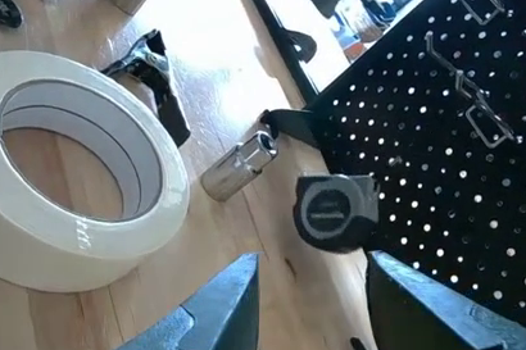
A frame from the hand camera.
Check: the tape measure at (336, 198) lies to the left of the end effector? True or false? False
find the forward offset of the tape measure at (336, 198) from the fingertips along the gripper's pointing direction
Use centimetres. 21.0 cm
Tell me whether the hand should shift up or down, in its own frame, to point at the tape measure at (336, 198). Down
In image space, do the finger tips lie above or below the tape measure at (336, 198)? Below
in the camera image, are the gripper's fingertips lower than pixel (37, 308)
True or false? False
